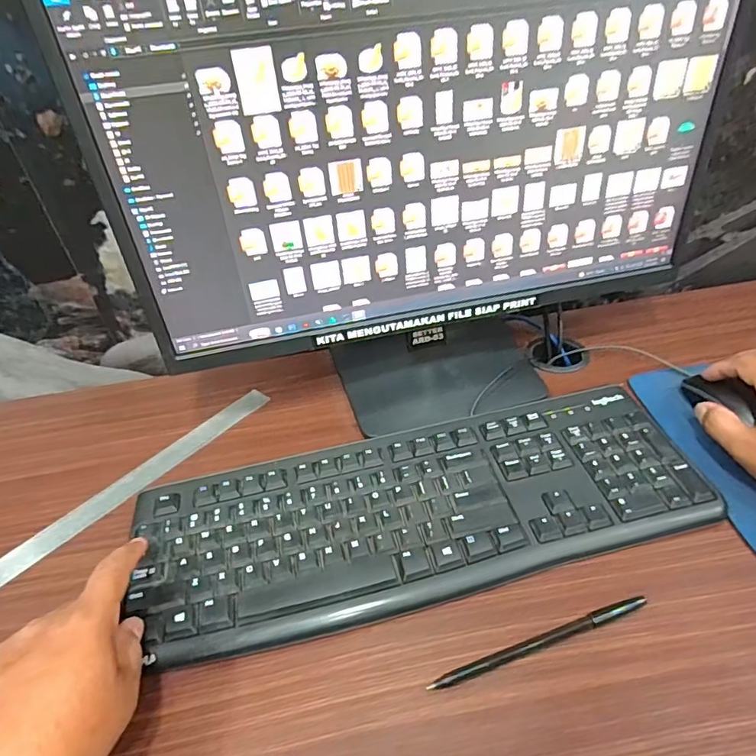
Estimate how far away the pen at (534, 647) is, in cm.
32.8
